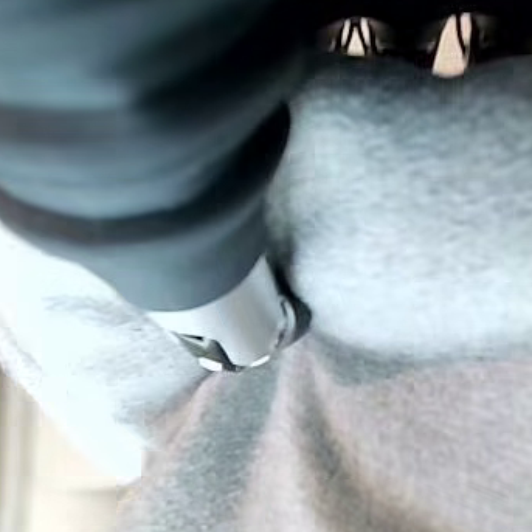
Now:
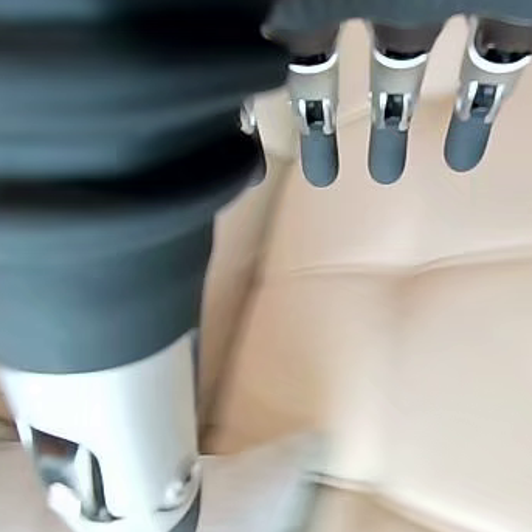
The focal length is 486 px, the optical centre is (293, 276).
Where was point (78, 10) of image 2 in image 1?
on the gripper
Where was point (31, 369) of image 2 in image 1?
on the gripper
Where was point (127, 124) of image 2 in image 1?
on the gripper
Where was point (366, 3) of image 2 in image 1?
on the gripper
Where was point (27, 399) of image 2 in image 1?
on the gripper
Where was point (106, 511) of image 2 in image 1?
on the gripper
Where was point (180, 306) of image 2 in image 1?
on the gripper
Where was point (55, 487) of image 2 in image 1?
on the gripper
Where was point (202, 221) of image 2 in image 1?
on the gripper
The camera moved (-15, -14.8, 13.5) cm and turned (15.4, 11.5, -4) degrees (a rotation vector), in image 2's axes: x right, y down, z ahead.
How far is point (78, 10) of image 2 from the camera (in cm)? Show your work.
Match in image 1: it moves with the camera, so can't triangulate
Depth ≈ 4.3 cm
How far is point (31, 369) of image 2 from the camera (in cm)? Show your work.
Match in image 1: it moves with the camera, so can't triangulate
Depth ≈ 6.7 cm
